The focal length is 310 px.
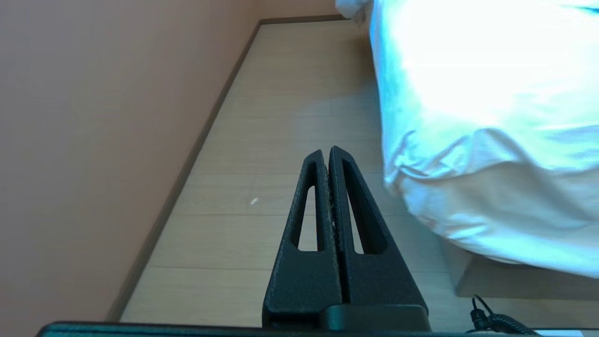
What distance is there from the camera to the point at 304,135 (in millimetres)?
1305

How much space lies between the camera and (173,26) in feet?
3.632

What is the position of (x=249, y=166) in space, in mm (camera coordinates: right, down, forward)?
(-196, -27, 1191)

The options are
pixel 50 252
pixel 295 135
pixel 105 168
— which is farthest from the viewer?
pixel 295 135

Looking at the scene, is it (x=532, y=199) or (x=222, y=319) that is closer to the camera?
(x=532, y=199)

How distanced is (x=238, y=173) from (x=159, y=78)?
0.423m

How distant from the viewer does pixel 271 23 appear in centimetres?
233.0

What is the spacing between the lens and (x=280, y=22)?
231.8 cm

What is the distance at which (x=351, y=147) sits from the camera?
122.9 cm

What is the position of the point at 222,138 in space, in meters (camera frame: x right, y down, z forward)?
(-0.333, -0.151, 1.329)

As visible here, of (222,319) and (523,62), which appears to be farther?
(222,319)

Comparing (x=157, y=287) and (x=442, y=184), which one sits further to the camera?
(x=157, y=287)

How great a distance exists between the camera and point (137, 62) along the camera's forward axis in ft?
2.956

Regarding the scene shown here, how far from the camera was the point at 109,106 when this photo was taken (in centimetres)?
78.7

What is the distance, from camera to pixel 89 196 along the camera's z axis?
0.718 m

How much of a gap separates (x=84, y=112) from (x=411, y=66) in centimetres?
72.3

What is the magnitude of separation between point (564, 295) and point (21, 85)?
1268 mm

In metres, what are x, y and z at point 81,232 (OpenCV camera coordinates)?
(-0.501, 0.137, 0.695)

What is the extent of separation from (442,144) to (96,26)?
837mm

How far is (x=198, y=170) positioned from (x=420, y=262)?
85.7cm

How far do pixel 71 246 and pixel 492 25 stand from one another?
97.6 centimetres

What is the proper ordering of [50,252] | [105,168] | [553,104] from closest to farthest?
[553,104] → [50,252] → [105,168]

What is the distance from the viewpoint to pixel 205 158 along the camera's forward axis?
124.4 centimetres
